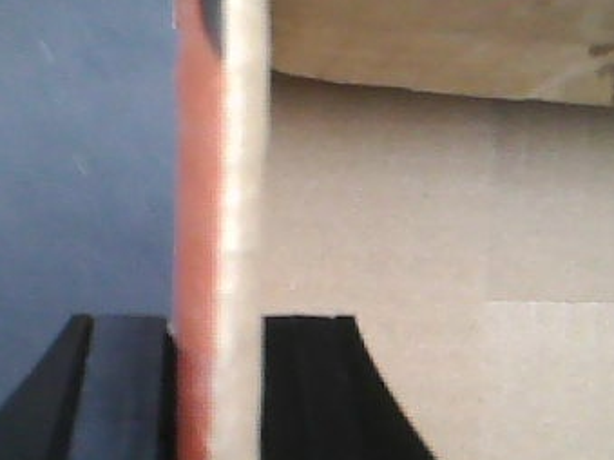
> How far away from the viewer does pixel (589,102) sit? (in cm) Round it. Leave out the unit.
27
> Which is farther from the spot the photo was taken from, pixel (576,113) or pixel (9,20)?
pixel (9,20)
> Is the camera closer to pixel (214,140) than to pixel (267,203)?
Yes.
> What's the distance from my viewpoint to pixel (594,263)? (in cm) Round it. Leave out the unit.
28
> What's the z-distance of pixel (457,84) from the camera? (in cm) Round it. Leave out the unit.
25
